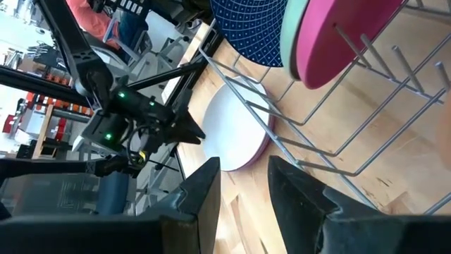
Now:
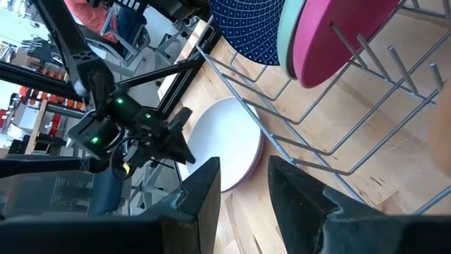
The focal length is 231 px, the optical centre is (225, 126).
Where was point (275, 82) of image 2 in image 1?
[279, 84]
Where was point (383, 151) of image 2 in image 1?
[389, 151]
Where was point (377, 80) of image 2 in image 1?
[382, 80]
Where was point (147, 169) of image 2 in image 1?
[152, 172]
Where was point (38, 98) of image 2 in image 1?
[44, 103]
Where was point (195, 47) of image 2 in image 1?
[198, 50]
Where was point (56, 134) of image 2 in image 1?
[61, 138]
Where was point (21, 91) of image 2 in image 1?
[28, 96]
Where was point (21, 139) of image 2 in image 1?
[28, 144]
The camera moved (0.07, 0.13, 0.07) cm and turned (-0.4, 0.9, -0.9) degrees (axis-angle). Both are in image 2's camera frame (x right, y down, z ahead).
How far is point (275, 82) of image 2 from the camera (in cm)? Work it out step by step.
Same point in image 1: (279, 84)
Lens distortion: small
Corrected for the turn = (279, 84) rotated by (0.4, -0.9, 0.9) degrees = (276, 83)
Shift in x = 276 - 275 = 1 px, too small to triangulate
Estimated depth ≈ 44.0 cm
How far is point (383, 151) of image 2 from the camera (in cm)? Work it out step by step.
Same point in image 1: (389, 151)
Lens distortion: small
Corrected for the turn = (389, 151) rotated by (0.4, -0.9, 0.9) degrees = (383, 152)
Shift in y = 152 - 151 = 1 px, too small to triangulate
Estimated depth ≈ 27.5 cm
